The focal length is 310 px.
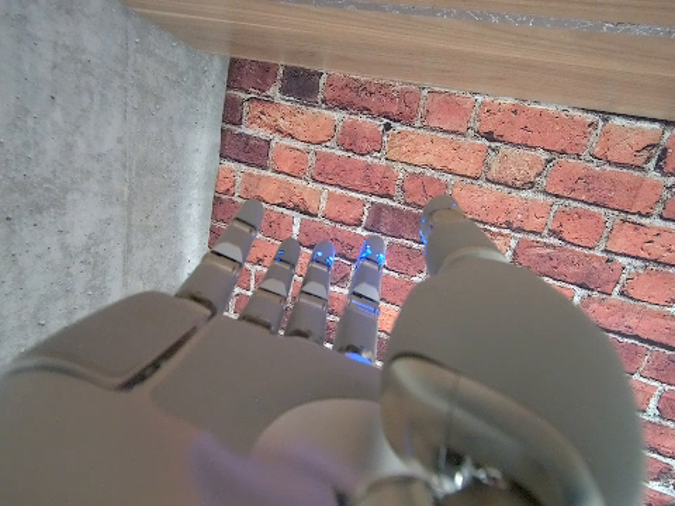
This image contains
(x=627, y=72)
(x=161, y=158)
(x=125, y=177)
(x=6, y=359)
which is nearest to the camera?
(x=627, y=72)

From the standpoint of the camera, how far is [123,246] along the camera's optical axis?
588mm

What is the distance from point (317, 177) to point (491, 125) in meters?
0.34

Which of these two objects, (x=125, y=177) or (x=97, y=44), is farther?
(x=125, y=177)

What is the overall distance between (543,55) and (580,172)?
0.866ft

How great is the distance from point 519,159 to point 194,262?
2.458 feet

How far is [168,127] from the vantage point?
635mm

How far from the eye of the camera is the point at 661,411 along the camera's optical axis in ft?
2.00

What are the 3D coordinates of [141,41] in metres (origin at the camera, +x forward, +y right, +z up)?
(0.540, -0.336, 0.333)

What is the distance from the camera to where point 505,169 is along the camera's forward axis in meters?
0.59

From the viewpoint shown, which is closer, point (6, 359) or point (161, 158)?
point (6, 359)

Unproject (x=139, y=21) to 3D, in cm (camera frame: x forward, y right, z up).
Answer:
(53.0, -33.2, 35.8)

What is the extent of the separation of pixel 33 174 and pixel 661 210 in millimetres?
981

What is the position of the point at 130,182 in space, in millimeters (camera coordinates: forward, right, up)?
(576, -385, 121)

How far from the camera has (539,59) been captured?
401mm

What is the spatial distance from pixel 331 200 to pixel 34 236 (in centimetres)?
48.5

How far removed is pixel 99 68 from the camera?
1.577ft

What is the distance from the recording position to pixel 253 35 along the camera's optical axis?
518mm

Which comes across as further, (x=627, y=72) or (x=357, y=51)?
(x=357, y=51)

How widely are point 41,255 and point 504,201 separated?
2.523 feet

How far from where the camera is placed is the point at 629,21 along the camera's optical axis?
0.30 metres

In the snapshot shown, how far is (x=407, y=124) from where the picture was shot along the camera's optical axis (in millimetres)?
608

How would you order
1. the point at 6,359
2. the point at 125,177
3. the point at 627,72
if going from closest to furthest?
1. the point at 627,72
2. the point at 6,359
3. the point at 125,177
